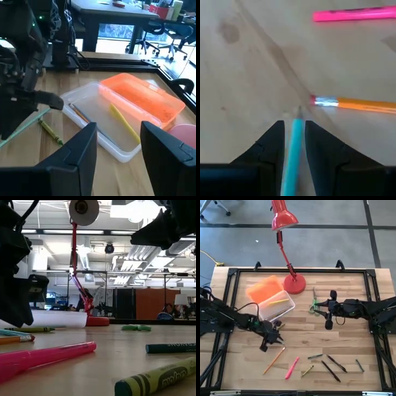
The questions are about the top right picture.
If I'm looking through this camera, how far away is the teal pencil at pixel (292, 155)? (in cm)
11.9 cm.
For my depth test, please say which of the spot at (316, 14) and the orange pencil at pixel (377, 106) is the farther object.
The spot at (316, 14).
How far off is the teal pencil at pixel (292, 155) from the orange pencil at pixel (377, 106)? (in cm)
7.1 cm.
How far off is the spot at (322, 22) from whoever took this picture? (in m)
0.185 m.
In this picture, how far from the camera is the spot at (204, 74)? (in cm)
15.8 cm.
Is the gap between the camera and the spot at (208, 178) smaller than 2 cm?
No.
